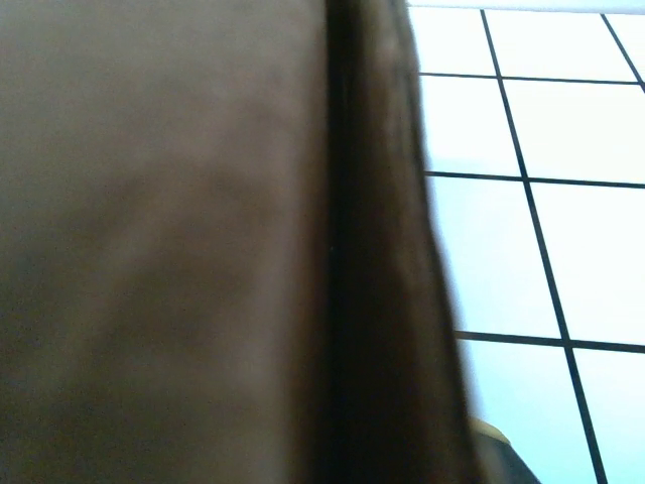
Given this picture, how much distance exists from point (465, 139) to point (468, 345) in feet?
0.447

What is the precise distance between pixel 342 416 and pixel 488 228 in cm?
17.3

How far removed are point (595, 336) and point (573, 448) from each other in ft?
0.172

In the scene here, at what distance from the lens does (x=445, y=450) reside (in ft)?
0.193

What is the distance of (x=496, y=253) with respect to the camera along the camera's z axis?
205mm

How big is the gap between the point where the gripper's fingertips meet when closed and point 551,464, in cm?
11.7

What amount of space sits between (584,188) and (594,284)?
6.5cm

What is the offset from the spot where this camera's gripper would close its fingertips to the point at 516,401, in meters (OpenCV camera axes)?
(0.079, 0.031, 0.072)

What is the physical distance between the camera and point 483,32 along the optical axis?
0.321 meters

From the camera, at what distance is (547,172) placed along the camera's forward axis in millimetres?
236

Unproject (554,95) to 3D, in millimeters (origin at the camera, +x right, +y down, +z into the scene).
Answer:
(163, -105, 276)

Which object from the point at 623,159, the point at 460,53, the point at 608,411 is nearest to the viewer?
the point at 608,411

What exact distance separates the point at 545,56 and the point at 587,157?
0.108 meters

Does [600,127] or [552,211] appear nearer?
[552,211]

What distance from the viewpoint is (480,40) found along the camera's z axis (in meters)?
0.315

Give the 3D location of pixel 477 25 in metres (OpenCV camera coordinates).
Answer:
(0.128, -0.183, 0.327)

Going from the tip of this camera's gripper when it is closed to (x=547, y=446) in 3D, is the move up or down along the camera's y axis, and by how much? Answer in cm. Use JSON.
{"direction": "down", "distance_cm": 4.5}

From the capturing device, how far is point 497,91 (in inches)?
10.99

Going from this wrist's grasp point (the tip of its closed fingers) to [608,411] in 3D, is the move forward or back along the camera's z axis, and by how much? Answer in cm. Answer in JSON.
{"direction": "forward", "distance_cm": 7.0}

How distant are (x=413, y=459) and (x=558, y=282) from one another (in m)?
0.173

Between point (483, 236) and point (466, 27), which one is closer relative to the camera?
point (483, 236)

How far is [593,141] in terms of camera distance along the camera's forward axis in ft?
0.820

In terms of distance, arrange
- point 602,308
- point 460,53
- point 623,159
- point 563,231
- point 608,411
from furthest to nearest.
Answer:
point 460,53, point 623,159, point 563,231, point 602,308, point 608,411

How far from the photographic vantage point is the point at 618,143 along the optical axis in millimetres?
249

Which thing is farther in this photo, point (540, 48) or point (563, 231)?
point (540, 48)

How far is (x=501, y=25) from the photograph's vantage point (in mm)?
326

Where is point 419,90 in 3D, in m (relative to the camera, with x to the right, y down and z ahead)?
(0.069, -0.110, 0.280)
